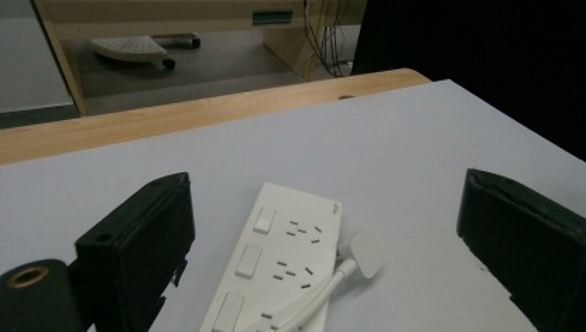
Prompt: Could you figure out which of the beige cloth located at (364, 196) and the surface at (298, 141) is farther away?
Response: no beige cloth in view

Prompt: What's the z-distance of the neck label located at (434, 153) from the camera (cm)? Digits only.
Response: neck label not visible

